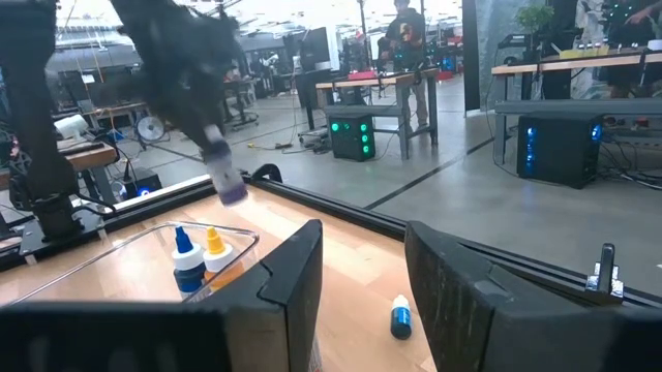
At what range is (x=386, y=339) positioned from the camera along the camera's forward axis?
11.91 inches

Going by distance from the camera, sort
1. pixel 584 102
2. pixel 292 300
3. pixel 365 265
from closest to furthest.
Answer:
pixel 292 300 → pixel 365 265 → pixel 584 102

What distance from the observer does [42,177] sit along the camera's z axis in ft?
1.80

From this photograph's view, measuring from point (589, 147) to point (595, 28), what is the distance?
977 millimetres

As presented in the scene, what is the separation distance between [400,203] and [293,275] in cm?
247.4

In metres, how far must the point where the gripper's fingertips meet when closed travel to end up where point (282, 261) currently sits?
0.04

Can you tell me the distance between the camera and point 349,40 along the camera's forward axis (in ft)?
12.46

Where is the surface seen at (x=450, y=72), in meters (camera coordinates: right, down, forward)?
(1.942, -1.788, 5.332)

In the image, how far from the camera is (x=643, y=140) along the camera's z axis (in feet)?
7.95

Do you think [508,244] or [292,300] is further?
[508,244]

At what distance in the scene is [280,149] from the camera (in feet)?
15.28

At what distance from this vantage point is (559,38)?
8.059ft

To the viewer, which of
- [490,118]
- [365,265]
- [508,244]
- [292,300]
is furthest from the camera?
[490,118]

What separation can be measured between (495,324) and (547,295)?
0.01m

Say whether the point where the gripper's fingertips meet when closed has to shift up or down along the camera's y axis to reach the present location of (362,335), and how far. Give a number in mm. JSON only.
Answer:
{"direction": "down", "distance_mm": 124}

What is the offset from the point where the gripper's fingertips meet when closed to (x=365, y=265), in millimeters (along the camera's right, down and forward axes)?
(34, 83, 308)

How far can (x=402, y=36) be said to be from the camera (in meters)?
3.33

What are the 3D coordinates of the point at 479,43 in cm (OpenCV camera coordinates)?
(195.8, -183.3, 432.3)

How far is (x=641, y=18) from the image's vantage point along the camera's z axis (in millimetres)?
2139

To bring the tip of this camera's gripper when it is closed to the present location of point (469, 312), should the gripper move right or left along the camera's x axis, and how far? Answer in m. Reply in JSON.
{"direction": "right", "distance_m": 0.017}

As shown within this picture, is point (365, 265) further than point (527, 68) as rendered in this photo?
No

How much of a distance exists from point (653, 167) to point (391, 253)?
2980 millimetres

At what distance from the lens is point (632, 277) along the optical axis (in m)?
1.49

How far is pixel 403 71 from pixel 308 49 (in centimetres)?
147.4

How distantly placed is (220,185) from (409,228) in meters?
0.34

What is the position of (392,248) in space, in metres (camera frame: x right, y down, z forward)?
(0.084, 0.086, 0.443)

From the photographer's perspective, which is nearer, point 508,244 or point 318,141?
point 508,244
